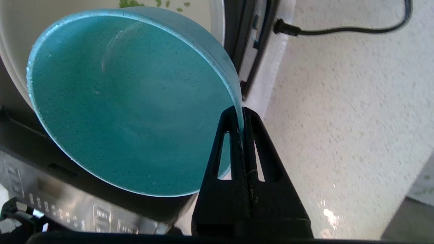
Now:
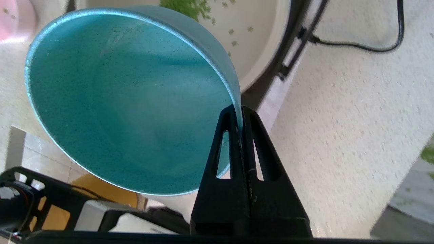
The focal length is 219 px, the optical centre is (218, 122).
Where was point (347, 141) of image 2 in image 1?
[345, 144]
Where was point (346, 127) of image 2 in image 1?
[342, 129]
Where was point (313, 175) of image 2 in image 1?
[310, 183]
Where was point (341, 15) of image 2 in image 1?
[322, 0]
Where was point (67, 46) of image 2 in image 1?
on the gripper
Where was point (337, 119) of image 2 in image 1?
[331, 122]
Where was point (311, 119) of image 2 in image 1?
[301, 124]
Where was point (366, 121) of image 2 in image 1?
[364, 120]
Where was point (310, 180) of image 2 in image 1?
[307, 189]
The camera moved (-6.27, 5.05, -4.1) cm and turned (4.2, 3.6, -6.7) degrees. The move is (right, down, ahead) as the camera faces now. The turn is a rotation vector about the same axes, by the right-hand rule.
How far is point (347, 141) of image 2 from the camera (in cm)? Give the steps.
Match in image 1: (345, 144)
Lens distortion: small
With the camera's turn undone = (345, 144) rotated by (-4.2, -3.6, 6.7) degrees = (324, 173)
Disparity in y = 173 − 141 = 32 px
Pixels from centre = 173 − 122 = 51 px
Depth = (focal length × move down − pixels from centre × move ahead) ÷ disparity = (219 × 5.05 − 51 × (-4.1)) ÷ 32 = (1105.95 − (-209.1)) ÷ 32 = 1315.05 ÷ 32 = 41.1 cm
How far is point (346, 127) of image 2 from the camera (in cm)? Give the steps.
Match in image 1: (342, 129)
Lens distortion: small
With the camera's turn undone = (342, 129) rotated by (-4.2, -3.6, 6.7) degrees = (323, 158)
Disparity in y = 158 − 127 = 31 px
Pixels from centre = 158 − 122 = 36 px
Depth = (focal length × move down − pixels from centre × move ahead) ÷ disparity = (219 × 5.05 − 36 × (-4.1)) ÷ 31 = (1105.95 − (-147.6)) ÷ 31 = 1253.55 ÷ 31 = 40.4 cm
